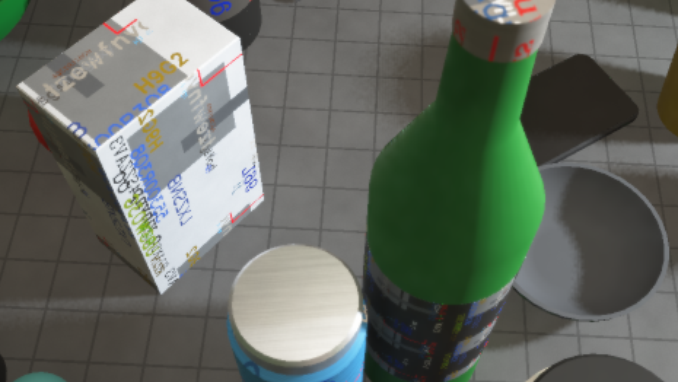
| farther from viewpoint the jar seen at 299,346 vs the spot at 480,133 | the jar seen at 299,346 |
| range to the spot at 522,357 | 496 mm |
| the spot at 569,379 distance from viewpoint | 355 mm |
